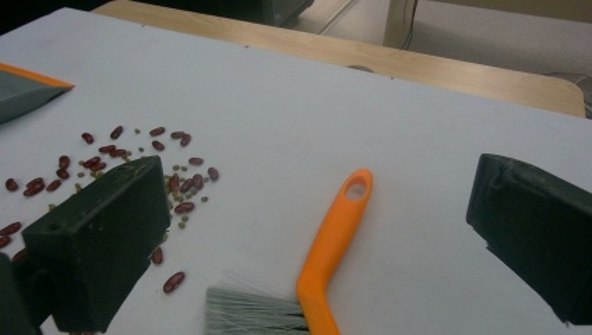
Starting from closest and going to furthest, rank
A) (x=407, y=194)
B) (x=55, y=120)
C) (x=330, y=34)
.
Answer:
(x=407, y=194) < (x=55, y=120) < (x=330, y=34)

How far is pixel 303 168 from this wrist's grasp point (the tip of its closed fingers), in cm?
16.3

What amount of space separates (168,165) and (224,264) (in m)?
0.12

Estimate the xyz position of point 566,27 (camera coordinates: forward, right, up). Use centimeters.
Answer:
(131.8, 118.0, 61.1)

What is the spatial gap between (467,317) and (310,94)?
9.99 inches

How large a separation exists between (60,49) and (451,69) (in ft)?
1.83

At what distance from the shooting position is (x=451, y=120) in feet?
1.00

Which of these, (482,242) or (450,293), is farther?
(482,242)

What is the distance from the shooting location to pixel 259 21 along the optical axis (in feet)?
5.18

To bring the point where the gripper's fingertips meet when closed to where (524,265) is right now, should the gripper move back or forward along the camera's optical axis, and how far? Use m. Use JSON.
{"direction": "back", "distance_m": 0.042}

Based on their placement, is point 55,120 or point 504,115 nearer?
point 504,115

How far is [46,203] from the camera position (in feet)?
0.86

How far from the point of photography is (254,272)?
0.21 metres

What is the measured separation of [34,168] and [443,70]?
473 mm

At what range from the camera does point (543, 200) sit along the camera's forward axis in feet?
0.21

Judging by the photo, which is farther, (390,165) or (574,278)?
(390,165)

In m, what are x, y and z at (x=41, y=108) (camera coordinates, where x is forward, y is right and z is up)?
(0.356, -0.300, 0.070)

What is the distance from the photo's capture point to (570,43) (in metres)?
1.26

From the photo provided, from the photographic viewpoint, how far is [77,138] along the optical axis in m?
0.32

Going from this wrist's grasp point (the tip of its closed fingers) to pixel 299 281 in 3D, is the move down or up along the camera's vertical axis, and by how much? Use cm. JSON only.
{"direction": "down", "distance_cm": 6.8}

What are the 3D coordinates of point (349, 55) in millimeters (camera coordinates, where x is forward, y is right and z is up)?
(428, 77, 159)

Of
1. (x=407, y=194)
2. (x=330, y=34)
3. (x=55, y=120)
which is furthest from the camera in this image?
(x=330, y=34)

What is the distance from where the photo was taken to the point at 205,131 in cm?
31.4

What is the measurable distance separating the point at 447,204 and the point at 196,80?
313 millimetres

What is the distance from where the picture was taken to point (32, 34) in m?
0.49

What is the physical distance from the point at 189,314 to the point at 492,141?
0.29 metres

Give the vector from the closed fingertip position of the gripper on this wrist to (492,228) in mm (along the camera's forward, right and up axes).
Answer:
(-35, 41, -9)
